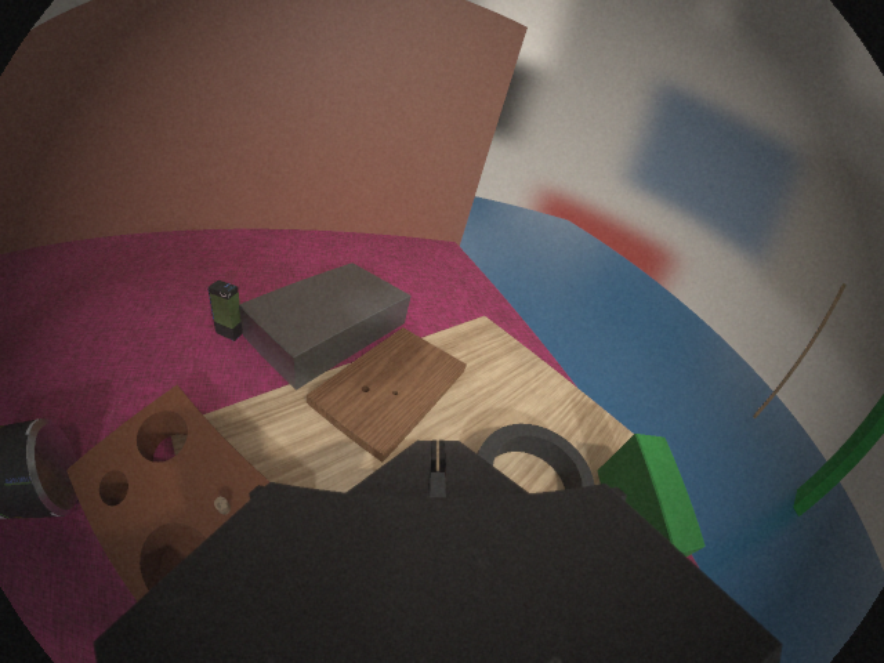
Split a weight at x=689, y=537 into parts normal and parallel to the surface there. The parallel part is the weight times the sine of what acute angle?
0 degrees
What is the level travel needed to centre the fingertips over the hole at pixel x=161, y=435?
0.17 meters
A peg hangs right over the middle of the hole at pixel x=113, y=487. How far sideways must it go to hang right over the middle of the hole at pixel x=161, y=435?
0.05 meters
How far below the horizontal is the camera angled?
34 degrees
